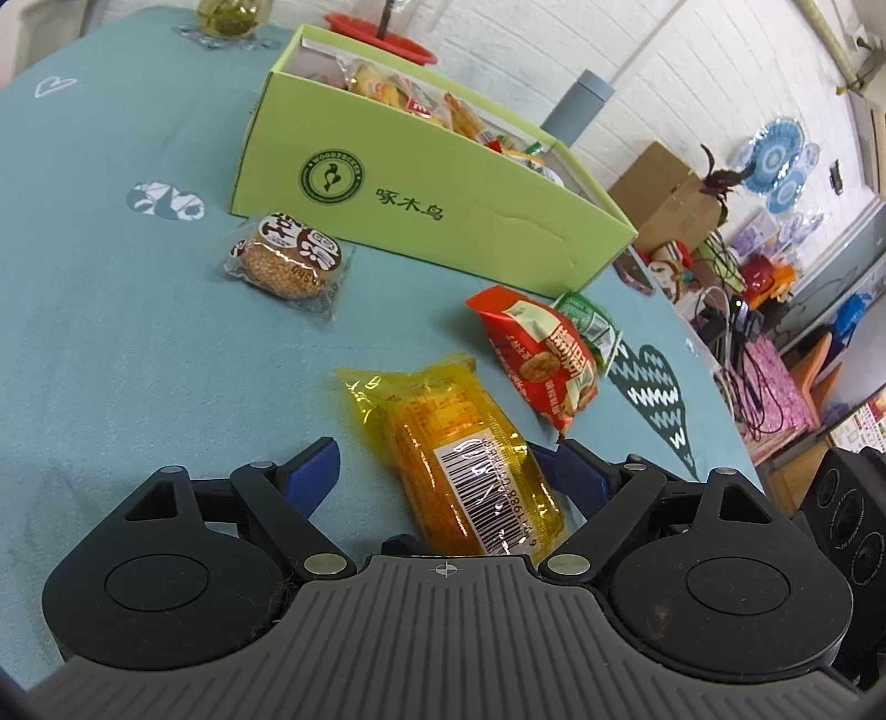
If the small green packet at x=595, y=326 were pushed to the left in the image, would it end up nearer the photo's centre?
a) no b) yes
Answer: b) yes
Would the left arm have the shorter reach to the small green packet at x=595, y=326, if arms stood at the photo's left and right edges?
a) yes b) no
Answer: b) no
